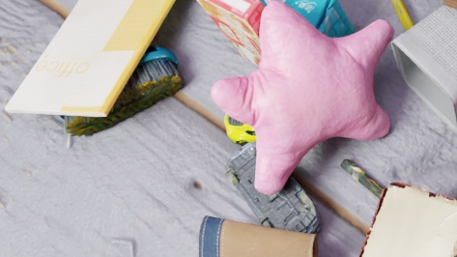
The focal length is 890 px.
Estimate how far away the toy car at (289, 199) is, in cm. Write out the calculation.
Edges: (240, 148), (316, 233)
True span across the view ~ 11.3 cm
Span in pixels = sqrt((316 - 240)**2 + (233 - 148)**2) = 114 px
Depth = focal length * true span / span in pixels = 890 * 11.3 / 114 = 88.2 cm
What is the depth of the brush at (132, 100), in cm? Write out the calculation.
Edges: (71, 136), (174, 54)
True span across the view ~ 14.3 cm
Span in pixels = sqrt((174 - 71)**2 + (136 - 54)**2) = 132 px
Depth = focal length * true span / span in pixels = 890 * 14.3 / 132 = 96.4 cm
